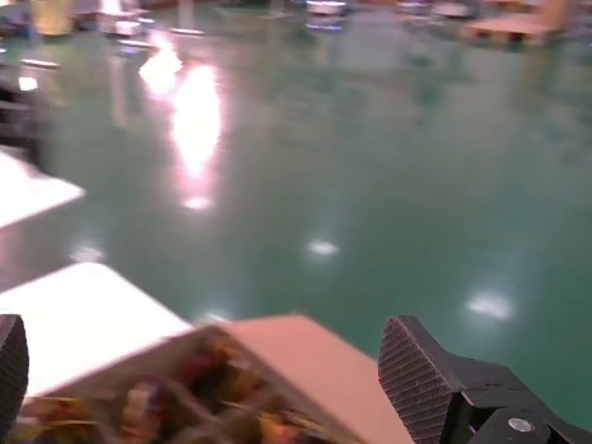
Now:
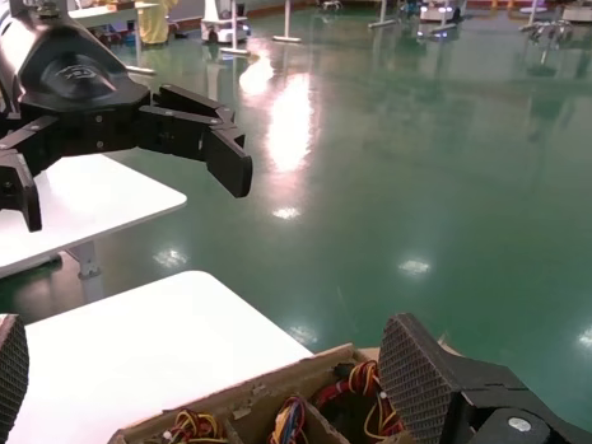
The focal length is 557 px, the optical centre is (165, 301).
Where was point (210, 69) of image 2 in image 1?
[112, 61]
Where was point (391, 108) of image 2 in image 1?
[288, 98]
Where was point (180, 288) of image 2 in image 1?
[72, 281]
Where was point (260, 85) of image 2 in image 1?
[165, 78]
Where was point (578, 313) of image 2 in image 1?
[458, 283]
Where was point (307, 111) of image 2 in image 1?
[209, 102]
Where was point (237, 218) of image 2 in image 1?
[147, 210]
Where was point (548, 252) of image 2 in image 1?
[431, 228]
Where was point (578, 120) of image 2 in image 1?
[454, 106]
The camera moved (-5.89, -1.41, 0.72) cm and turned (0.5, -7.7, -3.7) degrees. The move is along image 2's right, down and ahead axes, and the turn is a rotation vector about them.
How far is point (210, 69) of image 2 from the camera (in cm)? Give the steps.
Same point in image 1: (112, 61)
Lens distortion: small
Corrected for the turn = (112, 61) rotated by (-0.5, 7.7, 3.7) degrees = (202, 67)
Parallax in x = 202 − 210 = -8 px, too small to triangulate
Estimated depth ≈ 478.8 cm
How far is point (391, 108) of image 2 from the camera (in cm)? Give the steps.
Same point in image 1: (288, 98)
Lens distortion: small
Corrected for the turn = (288, 98) rotated by (-0.5, 7.7, 3.7) degrees = (382, 106)
Parallax in x = 382 − 391 = -9 px, too small to triangulate
Estimated depth ≈ 374.0 cm
